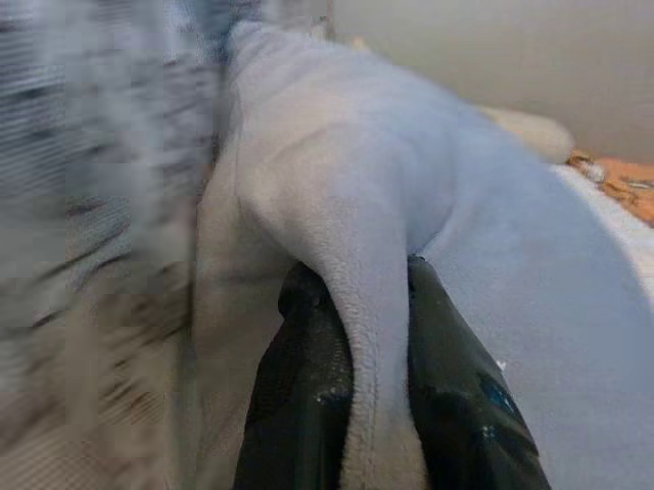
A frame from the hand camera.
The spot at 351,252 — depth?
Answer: 6.5 centimetres or so.
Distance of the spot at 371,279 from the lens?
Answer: About 6.4 centimetres from the camera.
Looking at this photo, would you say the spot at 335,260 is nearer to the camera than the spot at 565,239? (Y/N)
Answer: Y
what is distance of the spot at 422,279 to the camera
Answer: It's roughly 7.1 centimetres from the lens.
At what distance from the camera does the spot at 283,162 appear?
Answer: It's roughly 8.7 centimetres from the lens.
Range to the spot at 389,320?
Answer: Depth: 6.3 centimetres.
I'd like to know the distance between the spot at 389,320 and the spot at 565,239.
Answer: Close to 8.2 centimetres.
